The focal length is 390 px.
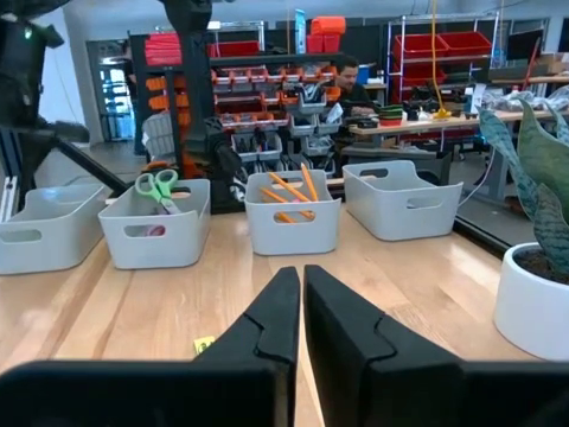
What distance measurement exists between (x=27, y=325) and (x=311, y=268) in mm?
435

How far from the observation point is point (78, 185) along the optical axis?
68.3 centimetres

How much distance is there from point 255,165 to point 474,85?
1799mm

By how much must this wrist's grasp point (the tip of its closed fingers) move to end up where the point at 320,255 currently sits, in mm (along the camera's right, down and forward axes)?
(47, 41, 442)

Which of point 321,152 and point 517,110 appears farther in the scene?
point 517,110

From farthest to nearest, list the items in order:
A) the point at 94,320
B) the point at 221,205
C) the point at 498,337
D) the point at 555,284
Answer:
the point at 221,205, the point at 94,320, the point at 498,337, the point at 555,284

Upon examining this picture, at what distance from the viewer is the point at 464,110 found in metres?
2.814

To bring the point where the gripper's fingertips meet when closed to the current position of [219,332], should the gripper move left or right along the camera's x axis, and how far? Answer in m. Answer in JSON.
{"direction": "left", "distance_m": 0.071}

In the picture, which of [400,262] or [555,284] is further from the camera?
[400,262]

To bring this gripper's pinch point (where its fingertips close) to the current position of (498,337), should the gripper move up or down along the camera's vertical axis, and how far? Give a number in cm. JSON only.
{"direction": "down", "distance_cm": 9.8}

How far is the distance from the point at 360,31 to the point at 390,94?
717 mm

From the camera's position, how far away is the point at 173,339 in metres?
0.379

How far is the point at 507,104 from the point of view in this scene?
2.793 metres

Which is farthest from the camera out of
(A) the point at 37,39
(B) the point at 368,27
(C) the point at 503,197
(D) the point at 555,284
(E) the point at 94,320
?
(B) the point at 368,27

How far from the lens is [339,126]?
7.722 feet

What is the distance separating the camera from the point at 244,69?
7.525 feet

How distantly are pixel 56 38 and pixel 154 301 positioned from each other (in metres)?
0.371

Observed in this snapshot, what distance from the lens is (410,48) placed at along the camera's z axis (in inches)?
147.12

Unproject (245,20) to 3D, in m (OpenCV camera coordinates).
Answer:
(-0.370, -1.824, 3.611)

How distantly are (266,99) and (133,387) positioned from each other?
2411 mm

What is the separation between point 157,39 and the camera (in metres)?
2.486

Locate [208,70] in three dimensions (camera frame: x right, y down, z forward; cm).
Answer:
(-13.6, -25.3, 67.2)

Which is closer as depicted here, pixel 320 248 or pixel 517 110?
pixel 320 248

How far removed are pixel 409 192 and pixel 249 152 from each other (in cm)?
188.6

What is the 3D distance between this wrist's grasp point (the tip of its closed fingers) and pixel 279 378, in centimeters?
7.3

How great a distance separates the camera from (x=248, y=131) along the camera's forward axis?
7.752 feet

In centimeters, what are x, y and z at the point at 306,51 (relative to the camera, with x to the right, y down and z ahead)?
(12.8, -97.2, 231.5)
